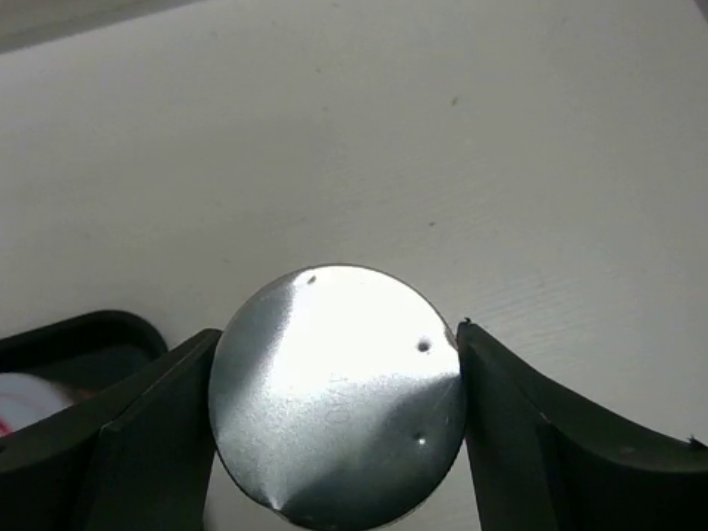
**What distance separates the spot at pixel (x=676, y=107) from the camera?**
37.7cm from the camera.

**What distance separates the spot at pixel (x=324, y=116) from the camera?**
38.9cm from the camera.

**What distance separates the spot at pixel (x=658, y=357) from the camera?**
32.4cm from the camera.

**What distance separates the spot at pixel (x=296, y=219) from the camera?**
36.5cm from the camera.

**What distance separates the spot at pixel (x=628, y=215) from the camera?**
35.4cm from the camera.

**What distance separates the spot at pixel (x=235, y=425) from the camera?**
12.0cm from the camera.

